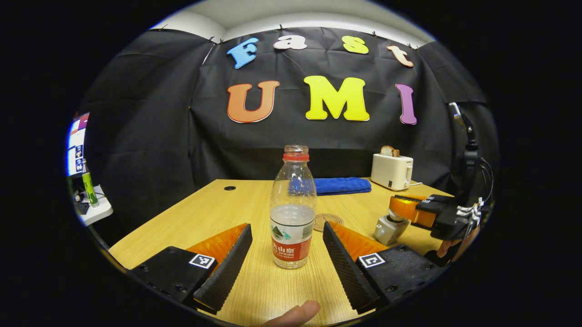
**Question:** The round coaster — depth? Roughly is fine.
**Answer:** 13 inches

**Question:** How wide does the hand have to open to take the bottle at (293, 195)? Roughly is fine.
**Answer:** 2 inches

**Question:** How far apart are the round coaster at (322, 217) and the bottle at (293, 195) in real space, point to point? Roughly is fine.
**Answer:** 9 inches

